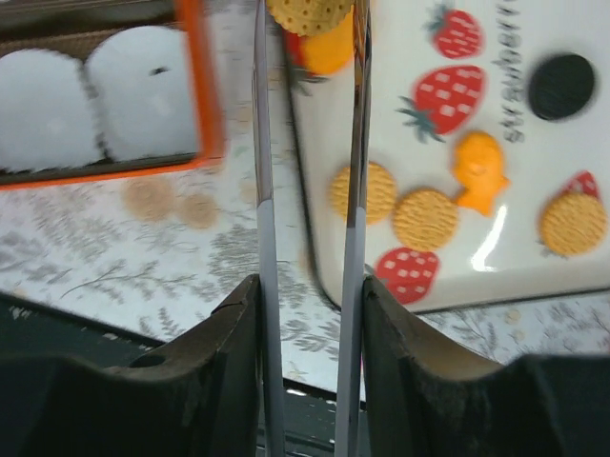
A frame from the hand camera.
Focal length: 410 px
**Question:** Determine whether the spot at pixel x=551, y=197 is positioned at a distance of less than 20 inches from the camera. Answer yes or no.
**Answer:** Yes

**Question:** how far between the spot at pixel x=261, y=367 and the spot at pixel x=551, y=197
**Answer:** 11 inches

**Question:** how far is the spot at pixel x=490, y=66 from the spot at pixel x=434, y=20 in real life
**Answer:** 2 inches

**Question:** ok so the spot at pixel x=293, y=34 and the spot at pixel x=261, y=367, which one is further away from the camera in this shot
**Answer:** The spot at pixel x=293, y=34

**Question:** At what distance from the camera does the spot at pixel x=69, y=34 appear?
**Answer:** 11 inches

